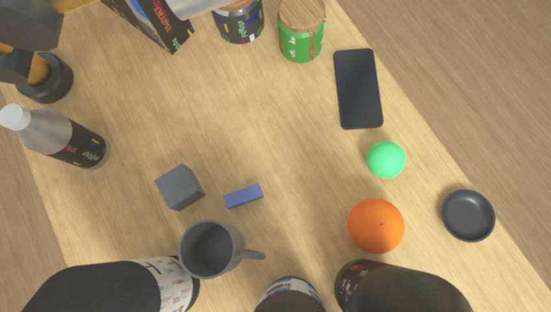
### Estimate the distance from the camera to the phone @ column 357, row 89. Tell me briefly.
22 inches.

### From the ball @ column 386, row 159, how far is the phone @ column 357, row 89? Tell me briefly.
The distance is about 6 inches.

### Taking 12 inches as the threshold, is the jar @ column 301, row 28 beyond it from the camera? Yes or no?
yes

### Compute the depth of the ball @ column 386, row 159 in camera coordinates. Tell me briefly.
19 inches from the camera.

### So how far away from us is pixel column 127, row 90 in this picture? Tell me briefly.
24 inches.

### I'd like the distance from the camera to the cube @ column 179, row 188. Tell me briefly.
It's 20 inches away.

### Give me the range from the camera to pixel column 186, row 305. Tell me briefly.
Maybe 18 inches.

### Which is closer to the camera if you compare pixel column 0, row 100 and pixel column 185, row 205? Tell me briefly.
Pixel column 185, row 205 is the nearer one.

